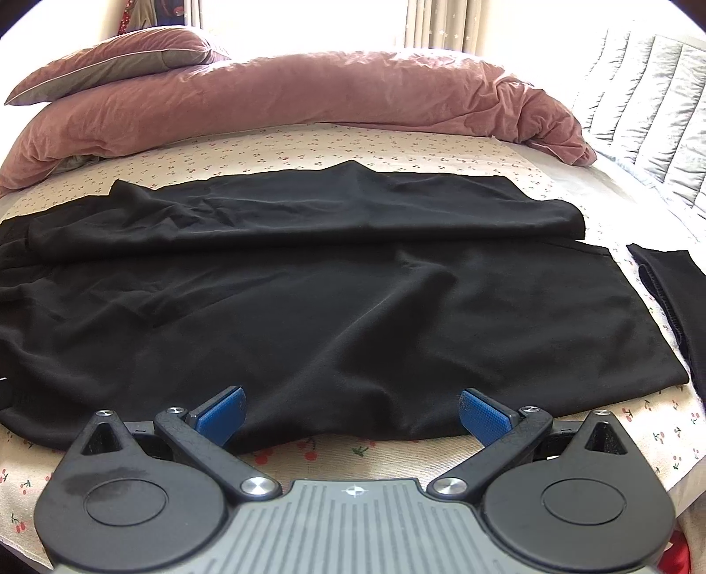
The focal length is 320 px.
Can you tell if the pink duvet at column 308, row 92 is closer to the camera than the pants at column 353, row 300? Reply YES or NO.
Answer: NO
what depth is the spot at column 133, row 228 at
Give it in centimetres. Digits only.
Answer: 27.8
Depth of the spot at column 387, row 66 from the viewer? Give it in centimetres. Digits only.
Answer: 56.5
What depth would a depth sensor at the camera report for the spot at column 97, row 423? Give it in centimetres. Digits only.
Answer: 6.6
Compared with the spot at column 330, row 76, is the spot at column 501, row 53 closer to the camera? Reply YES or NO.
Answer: NO
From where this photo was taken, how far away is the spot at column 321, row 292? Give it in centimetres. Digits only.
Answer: 23.9
